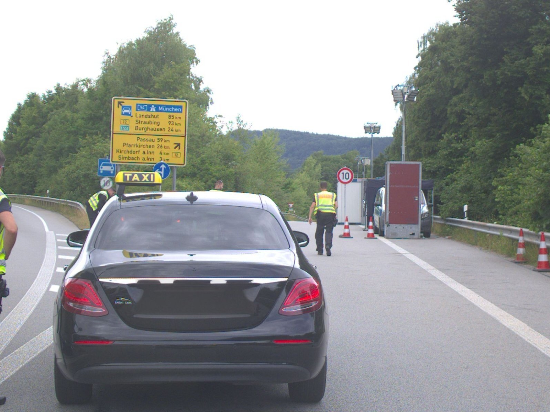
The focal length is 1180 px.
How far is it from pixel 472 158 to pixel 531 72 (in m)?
16.5

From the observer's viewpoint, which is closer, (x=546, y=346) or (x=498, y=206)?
(x=546, y=346)

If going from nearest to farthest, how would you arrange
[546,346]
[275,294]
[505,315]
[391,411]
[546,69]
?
[275,294]
[391,411]
[546,346]
[505,315]
[546,69]

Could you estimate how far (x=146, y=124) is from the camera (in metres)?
51.6

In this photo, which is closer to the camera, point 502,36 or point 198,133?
point 502,36

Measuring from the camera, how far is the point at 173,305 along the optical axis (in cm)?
709

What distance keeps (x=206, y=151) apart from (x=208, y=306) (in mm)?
56493

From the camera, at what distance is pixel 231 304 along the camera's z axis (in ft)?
23.3

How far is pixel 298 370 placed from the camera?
701 centimetres

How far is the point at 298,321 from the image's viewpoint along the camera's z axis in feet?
23.3

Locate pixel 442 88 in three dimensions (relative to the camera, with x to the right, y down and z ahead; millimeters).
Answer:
(8550, -5968, 59960)

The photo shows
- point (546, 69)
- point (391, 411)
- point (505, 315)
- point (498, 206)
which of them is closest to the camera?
point (391, 411)

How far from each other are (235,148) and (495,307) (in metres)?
48.7

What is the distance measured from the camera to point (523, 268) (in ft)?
78.3

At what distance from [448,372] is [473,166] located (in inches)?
1826

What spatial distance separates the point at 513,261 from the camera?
26.8 metres

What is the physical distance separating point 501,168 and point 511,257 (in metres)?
15.4

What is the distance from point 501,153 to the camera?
145 ft

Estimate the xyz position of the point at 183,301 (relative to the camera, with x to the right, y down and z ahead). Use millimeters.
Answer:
(-561, 583, 7189)

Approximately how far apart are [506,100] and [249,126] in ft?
99.5

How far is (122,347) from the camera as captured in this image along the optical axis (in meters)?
7.01

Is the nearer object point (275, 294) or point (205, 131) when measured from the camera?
point (275, 294)

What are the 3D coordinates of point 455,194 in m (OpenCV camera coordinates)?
(7.29, -0.46, 47.59)
